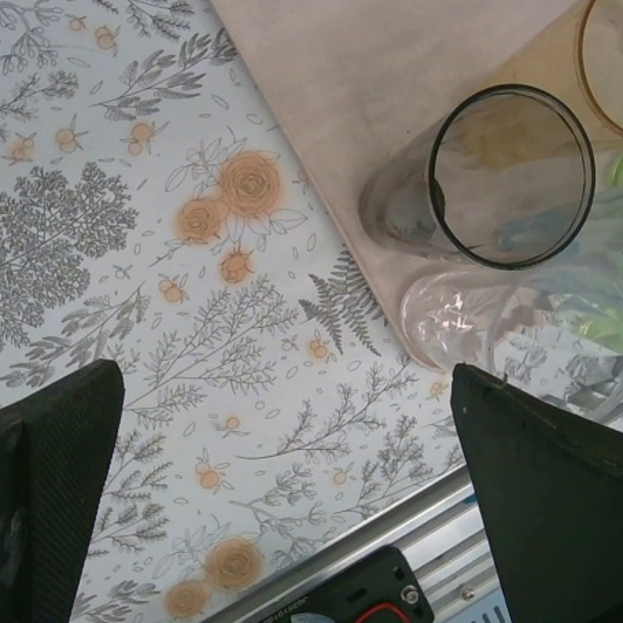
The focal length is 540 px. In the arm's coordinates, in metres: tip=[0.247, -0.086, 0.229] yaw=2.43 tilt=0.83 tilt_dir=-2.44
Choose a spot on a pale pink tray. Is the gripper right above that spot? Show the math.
Pale pink tray: at (357, 58)
Going straight down, the gripper lands at: (235, 318)
Offset right in the image: about 0.084 m
Offset up in the image: about 0.178 m
Image right, in the arm's axes = (cos(yaw), sin(yaw)) = (cos(2.43), sin(2.43)) = (-0.757, 0.653)
Image up, in the arm's axes = (-sin(yaw), cos(yaw)) = (-0.653, -0.757)
Move = offset right * image right + offset up * image up = 0.084 * (-0.757, 0.653) + 0.178 * (-0.653, -0.757) = (-0.180, -0.080) m
Goal = tip + move = (0.247, -0.086) + (-0.180, -0.080) = (0.067, -0.166) m
Length of the move = sqrt((-0.180)^2 + (-0.080)^2) = 0.197 m
Lined up (within 0.02 m)? 0.197 >= 0.02, so no
